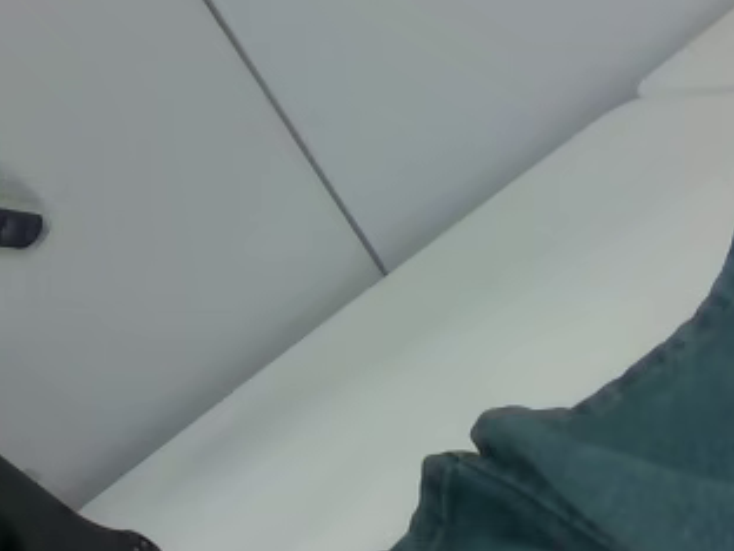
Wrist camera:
depth of the surface at (217,429)
Answer in centimeters.
83.4 centimetres
Let me check the distance from the surface at (217,429) to the surface at (396,156). Answer in centimeters.
22.3 centimetres
How far is the surface at (711,403) from me, looking through this camera? Answer in centimeters.
53.3 centimetres
